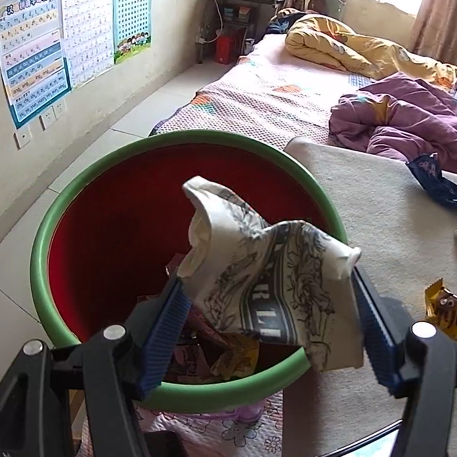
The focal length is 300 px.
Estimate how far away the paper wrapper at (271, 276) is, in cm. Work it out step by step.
Actual span ≈ 4.3 cm
Edge pixels: (248, 336), (294, 221)
Span in the image = √((294 - 248)² + (336 - 221)²) = 124 px
Depth = focal length × actual span / span in the image = 300 × 4.3 / 124 = 10.4 cm
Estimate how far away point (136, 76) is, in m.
1.762
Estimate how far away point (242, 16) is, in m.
2.432
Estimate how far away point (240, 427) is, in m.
0.441
